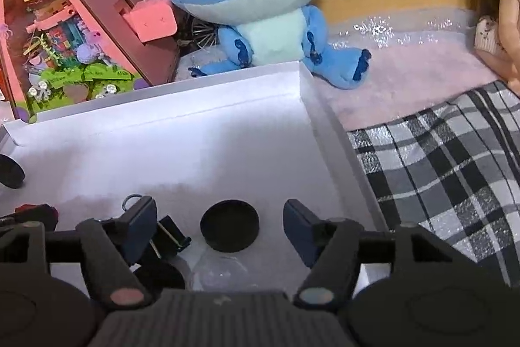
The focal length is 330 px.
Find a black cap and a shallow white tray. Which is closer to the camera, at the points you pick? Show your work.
Black cap: pixel (229, 226), depth ≈ 18.0 cm
Shallow white tray: pixel (157, 153), depth ≈ 24.4 cm
Comparison: 18.0 < 24.4
Closer to the camera: black cap
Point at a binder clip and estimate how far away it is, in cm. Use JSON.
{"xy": [169, 236], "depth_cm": 17.1}
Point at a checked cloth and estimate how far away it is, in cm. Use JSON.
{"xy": [467, 161], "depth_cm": 16.3}
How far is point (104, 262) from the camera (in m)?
0.068
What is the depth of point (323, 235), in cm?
9.1
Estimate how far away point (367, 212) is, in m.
0.146
